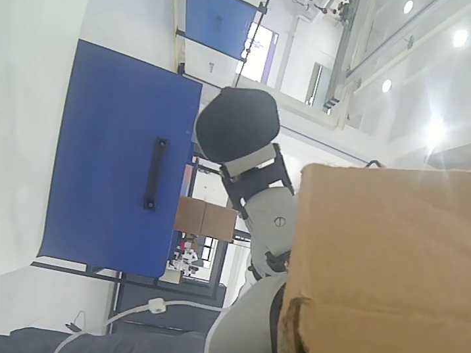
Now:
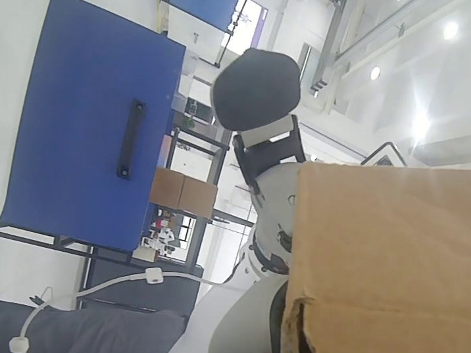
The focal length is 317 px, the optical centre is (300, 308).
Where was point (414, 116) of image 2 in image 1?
[428, 124]
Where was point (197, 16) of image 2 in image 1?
[212, 47]
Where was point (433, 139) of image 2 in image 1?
[449, 146]
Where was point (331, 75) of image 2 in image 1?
[343, 91]
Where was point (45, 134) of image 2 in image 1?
[76, 174]
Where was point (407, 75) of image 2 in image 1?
[418, 86]
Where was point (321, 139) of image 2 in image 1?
[335, 154]
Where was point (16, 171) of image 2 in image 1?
[51, 209]
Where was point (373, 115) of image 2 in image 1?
[387, 127]
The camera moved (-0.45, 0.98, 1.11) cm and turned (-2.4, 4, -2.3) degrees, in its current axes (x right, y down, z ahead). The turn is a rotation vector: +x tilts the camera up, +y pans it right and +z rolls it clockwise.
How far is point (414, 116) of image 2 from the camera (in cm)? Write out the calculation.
In image 1: (428, 124)
Lens distortion: too large to triangulate
Estimated depth ≈ 555.9 cm
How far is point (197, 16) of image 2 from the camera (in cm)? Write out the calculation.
In image 1: (212, 47)
Lens distortion: too large to triangulate
Estimated depth ≈ 428.7 cm
